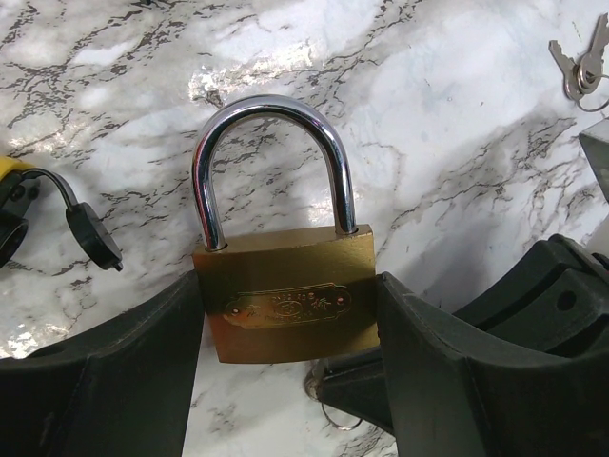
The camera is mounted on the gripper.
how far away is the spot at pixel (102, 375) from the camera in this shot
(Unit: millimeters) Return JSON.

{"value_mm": 70}

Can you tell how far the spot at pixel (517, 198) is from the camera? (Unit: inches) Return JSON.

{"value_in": 8.4}

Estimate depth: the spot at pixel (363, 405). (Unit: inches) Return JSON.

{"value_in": 6.7}

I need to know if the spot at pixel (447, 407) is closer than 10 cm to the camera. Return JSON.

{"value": true}

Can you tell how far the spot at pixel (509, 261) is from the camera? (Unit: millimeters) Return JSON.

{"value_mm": 222}

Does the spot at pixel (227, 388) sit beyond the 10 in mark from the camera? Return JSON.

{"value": false}

